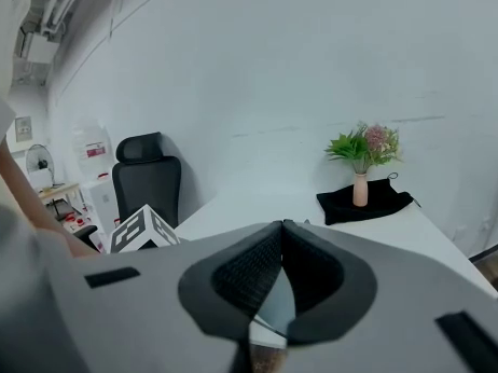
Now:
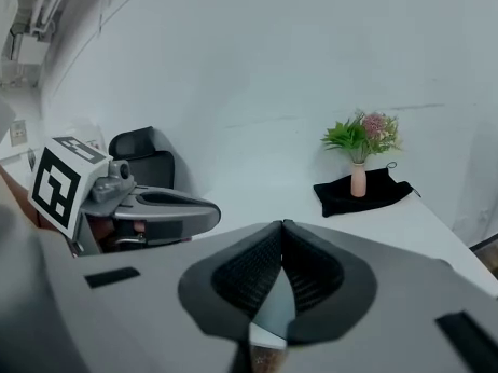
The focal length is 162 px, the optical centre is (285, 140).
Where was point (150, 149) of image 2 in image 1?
[157, 154]
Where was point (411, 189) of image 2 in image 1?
[411, 199]
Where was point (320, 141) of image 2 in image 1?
[324, 152]
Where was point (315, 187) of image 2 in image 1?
[318, 196]
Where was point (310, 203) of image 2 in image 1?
[314, 211]
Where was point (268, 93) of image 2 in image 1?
[275, 104]
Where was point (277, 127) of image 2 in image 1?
[283, 137]
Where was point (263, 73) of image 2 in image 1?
[270, 85]
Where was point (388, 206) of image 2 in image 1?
[389, 215]
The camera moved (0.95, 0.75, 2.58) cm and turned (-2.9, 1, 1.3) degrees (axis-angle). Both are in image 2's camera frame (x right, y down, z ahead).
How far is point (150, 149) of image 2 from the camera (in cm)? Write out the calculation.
In image 1: (157, 154)
Lens distortion: too large to triangulate
Depth by eye ≈ 71.4 cm
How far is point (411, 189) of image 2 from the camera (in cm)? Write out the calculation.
In image 1: (411, 199)
Lens distortion: too large to triangulate
Depth by eye ≈ 47.0 cm
